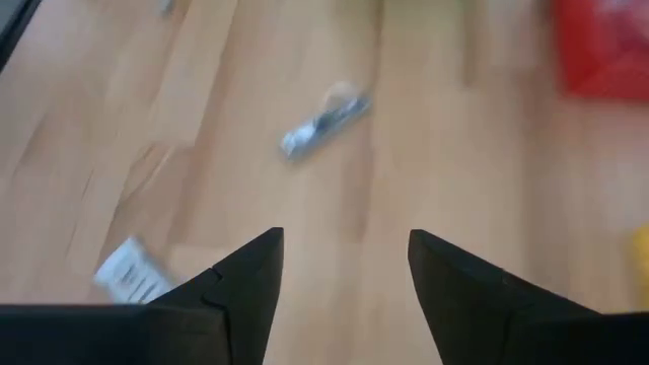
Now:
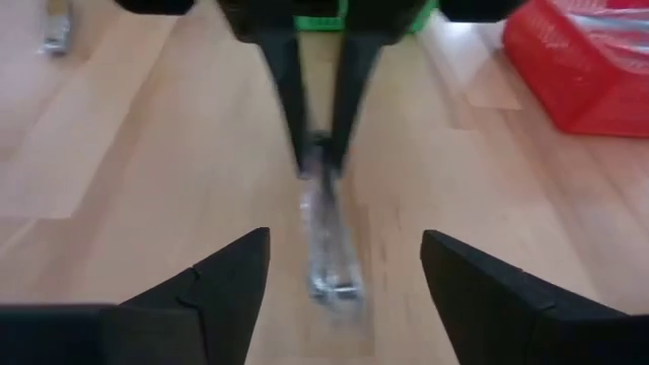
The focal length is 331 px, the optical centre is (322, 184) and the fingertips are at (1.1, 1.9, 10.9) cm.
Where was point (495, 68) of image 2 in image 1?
[531, 22]
